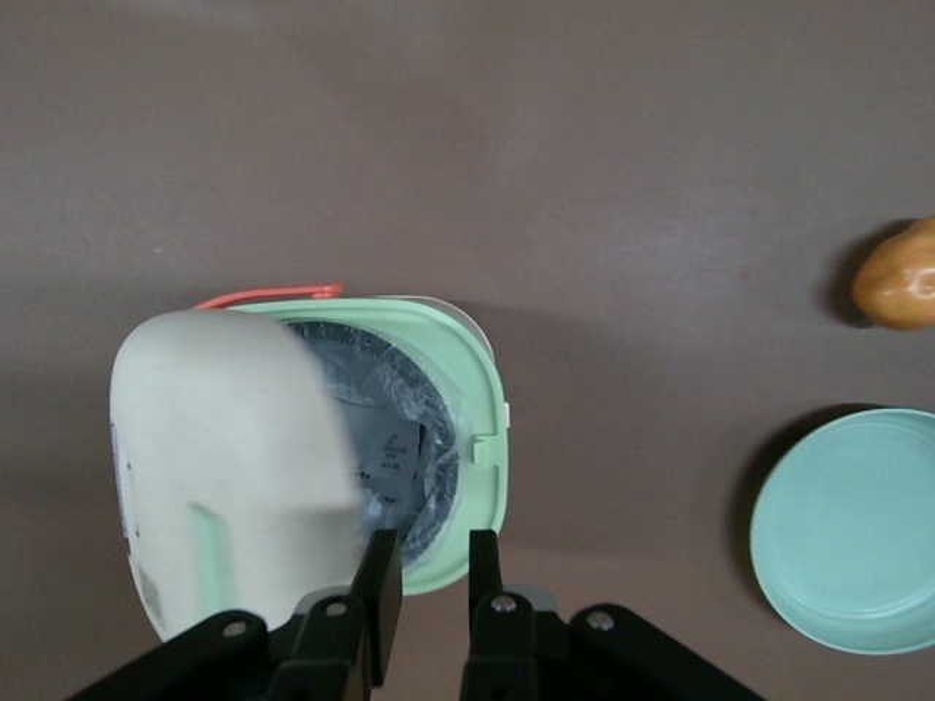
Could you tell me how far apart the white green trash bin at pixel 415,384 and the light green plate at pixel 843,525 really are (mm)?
Somewhere around 386 mm.

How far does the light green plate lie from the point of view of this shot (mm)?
Around 443 mm.

